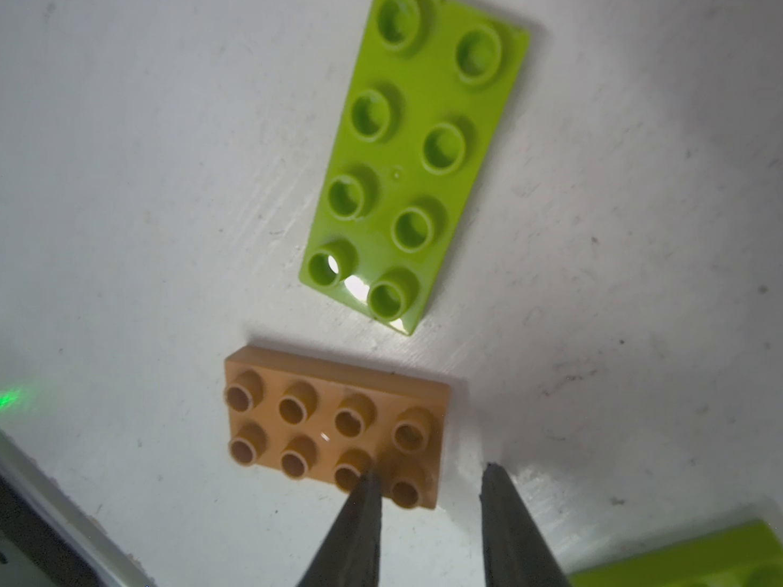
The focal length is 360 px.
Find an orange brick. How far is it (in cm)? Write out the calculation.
Pixel: (323, 419)
Edges: (228, 407), (441, 448)
Size in pixels = √((441 − 228)² + (448 − 407)²) = 217 px
Actual size ≈ 6.0 cm
Depth = focal length × actual size / size in pixels = 360 × 6.0 / 217 = 10.0 cm
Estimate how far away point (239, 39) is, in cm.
8.7
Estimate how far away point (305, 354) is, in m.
0.104
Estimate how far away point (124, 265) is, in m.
0.111
